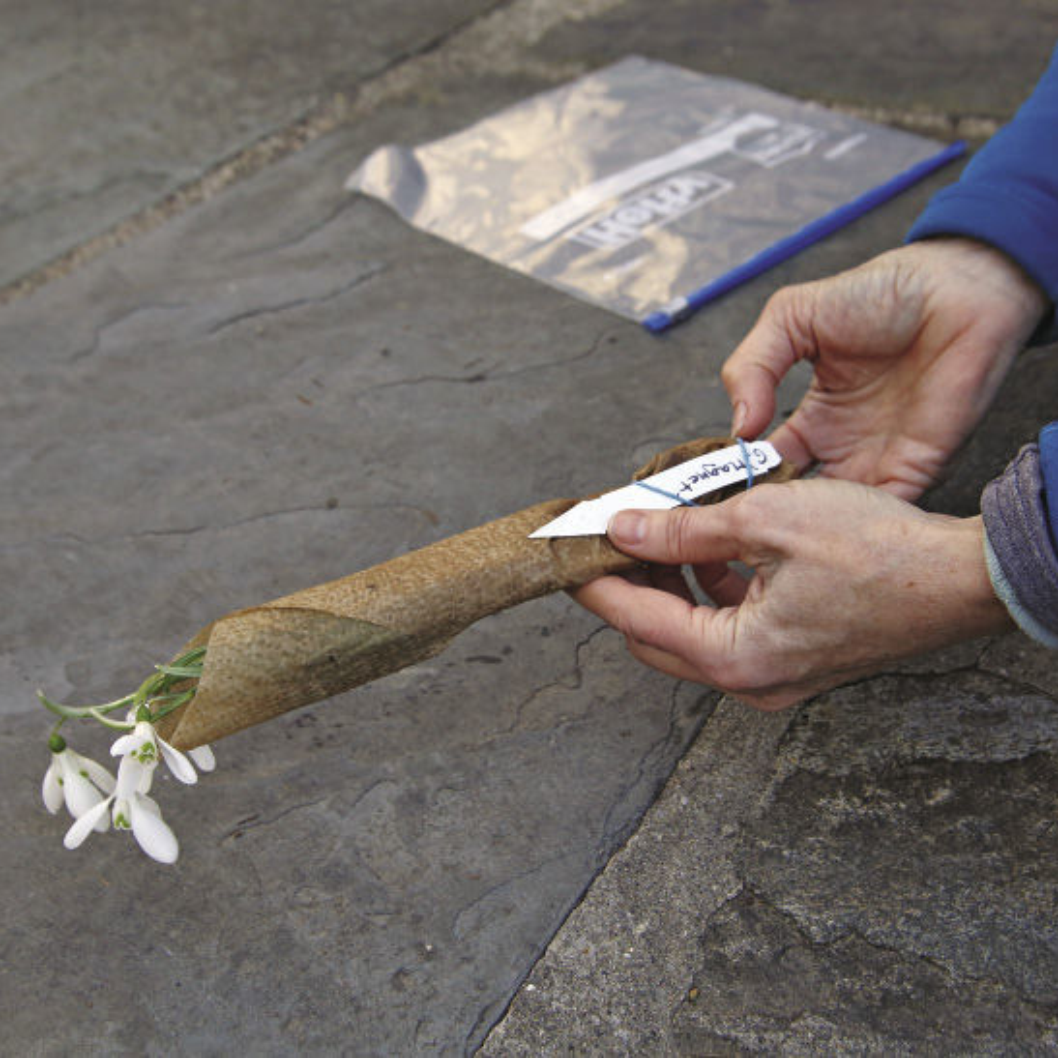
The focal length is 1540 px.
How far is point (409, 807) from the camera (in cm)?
53.2
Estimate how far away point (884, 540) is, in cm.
48.6
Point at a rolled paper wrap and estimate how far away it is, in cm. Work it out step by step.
Position in the image: (391, 612)
Edges: (159, 728), (786, 467)
Size in the image = √((786 - 159)² + (728 - 467)²) = 679 px
Physical size ≈ 22.0 cm
Depth = focal length × physical size / size in the image = 1540 × 22.0 / 679 = 49.9 cm
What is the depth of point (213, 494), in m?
0.659
